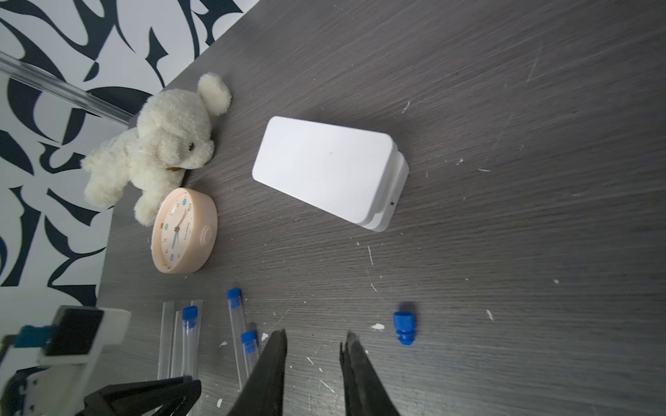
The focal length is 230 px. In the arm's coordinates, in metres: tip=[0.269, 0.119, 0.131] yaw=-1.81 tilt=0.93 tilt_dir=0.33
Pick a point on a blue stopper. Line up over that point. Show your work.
Blue stopper: pixel (403, 318)
Going straight down, the gripper lands at: (405, 314)
Offset right in the image ≈ -0.001 m
Offset up in the image ≈ -0.002 m
Image right, in the arm's axes = (cos(yaw), sin(yaw)) = (cos(-1.81), sin(-1.81)) = (-0.237, -0.972)
Image up, in the arm's axes = (-sin(yaw), cos(yaw)) = (0.972, -0.237)
Move = offset right × image right + offset up × image up = -0.001 × (-0.237, -0.972) + (-0.002) × (0.972, -0.237) = (-0.002, 0.001) m
Target = tip + move = (0.269, 0.119) + (-0.002, 0.001) = (0.267, 0.120) m
Length of the move = √((-0.002)² + 0.001²) = 0.002 m
Lined up to begin with (within 0.02 m)? 0.002 < 0.02, so yes
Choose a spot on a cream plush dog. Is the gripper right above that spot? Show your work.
Cream plush dog: pixel (149, 156)
Going straight down, the gripper lands at: (405, 314)
Offset right in the image ≈ -0.299 m
Offset up in the image ≈ 0.175 m
Image right, in the arm's axes = (cos(yaw), sin(yaw)) = (cos(-1.81), sin(-1.81)) = (-0.237, -0.972)
Image up, in the arm's axes = (-sin(yaw), cos(yaw)) = (0.972, -0.237)
Move = offset right × image right + offset up × image up = -0.299 × (-0.237, -0.972) + 0.175 × (0.972, -0.237) = (0.241, 0.249) m
Target = tip + move = (0.269, 0.119) + (0.241, 0.249) = (0.510, 0.368) m
Length of the move = √(0.241² + 0.249²) = 0.347 m
Lined up (within 0.02 m)? 0.347 ≥ 0.02, so no
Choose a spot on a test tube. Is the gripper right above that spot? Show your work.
Test tube: pixel (234, 293)
Going straight down, the gripper lands at: (405, 314)
Offset right in the image ≈ -0.213 m
Offset up in the image ≈ 0.008 m
Image right, in the arm's axes = (cos(yaw), sin(yaw)) = (cos(-1.81), sin(-1.81)) = (-0.237, -0.972)
Image up, in the arm's axes = (-sin(yaw), cos(yaw)) = (0.972, -0.237)
Move = offset right × image right + offset up × image up = -0.213 × (-0.237, -0.972) + 0.008 × (0.972, -0.237) = (0.058, 0.205) m
Target = tip + move = (0.269, 0.119) + (0.058, 0.205) = (0.327, 0.324) m
Length of the move = √(0.058² + 0.205²) = 0.213 m
Lined up (within 0.02 m)? 0.213 ≥ 0.02, so no
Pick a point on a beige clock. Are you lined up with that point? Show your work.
Beige clock: pixel (186, 221)
Going straight down, the gripper lands at: (405, 314)
Offset right in the image ≈ -0.293 m
Offset up in the image ≈ 0.099 m
Image right, in the arm's axes = (cos(yaw), sin(yaw)) = (cos(-1.81), sin(-1.81)) = (-0.237, -0.972)
Image up, in the arm's axes = (-sin(yaw), cos(yaw)) = (0.972, -0.237)
Move = offset right × image right + offset up × image up = -0.293 × (-0.237, -0.972) + 0.099 × (0.972, -0.237) = (0.166, 0.261) m
Target = tip + move = (0.269, 0.119) + (0.166, 0.261) = (0.435, 0.380) m
Length of the move = √(0.166² + 0.261²) = 0.309 m
Lined up (within 0.02 m)? 0.309 ≥ 0.02, so no
